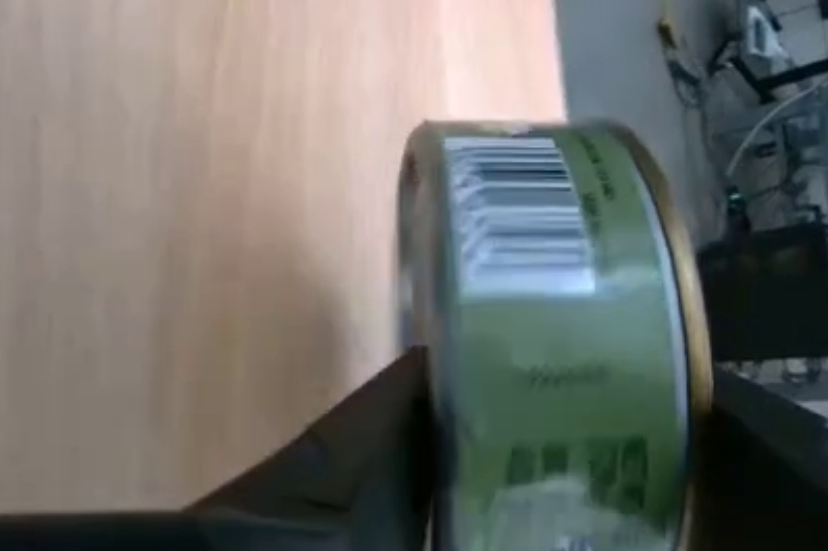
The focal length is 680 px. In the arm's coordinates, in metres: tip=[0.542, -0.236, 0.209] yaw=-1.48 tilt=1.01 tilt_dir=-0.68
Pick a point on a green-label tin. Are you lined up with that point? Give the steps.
Green-label tin: pixel (552, 371)
Spot straight below the gripper: (323, 393)
Gap right in the picture ≈ -0.023 m (as if seen from straight overhead; perspective puts the point's pixel right of the landing spot)
Gap up in the picture ≈ -0.004 m
Picture right, in the arm's axes = (cos(yaw), sin(yaw)) = (cos(-1.48), sin(-1.48)) = (0.091, -0.996)
Picture up, in the arm's axes = (-sin(yaw), cos(yaw)) = (0.996, 0.091)
Move = gap right × picture right + gap up × picture up = -0.023 × (0.091, -0.996) + (-0.004) × (0.996, 0.091) = (-0.006, 0.023) m
New position = tip + move = (0.542, -0.236) + (-0.006, 0.023) = (0.536, -0.213) m
Distance to move = √((-0.006)² + 0.023²) = 0.024 m
Lined up (within 0.02 m)? 0.024 ≥ 0.02, so no
